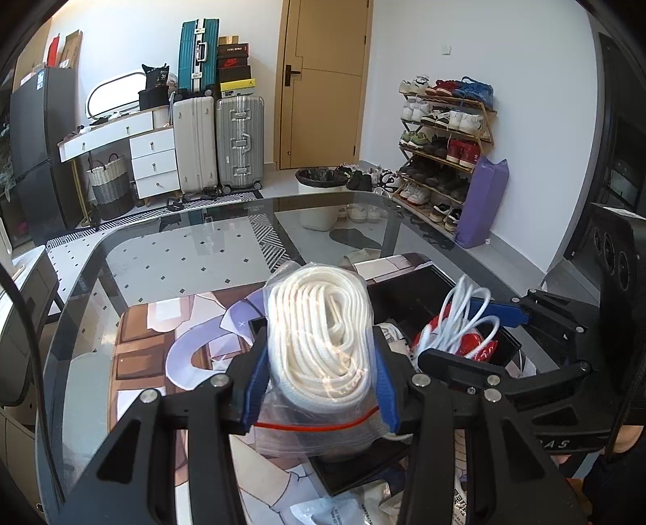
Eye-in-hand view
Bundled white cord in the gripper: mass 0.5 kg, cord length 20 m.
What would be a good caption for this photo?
A robot gripper holds a bagged bundle of white cord above a glass table in a room with suitcases and a shoe rack.
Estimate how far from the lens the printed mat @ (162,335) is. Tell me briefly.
It's 191 mm away.
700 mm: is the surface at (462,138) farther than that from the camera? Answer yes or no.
Yes
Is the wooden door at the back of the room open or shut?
Shut
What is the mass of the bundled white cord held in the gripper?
0.5 kg
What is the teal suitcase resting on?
The teal suitcase is on top of the silver-grey suitcases standing on the floor.
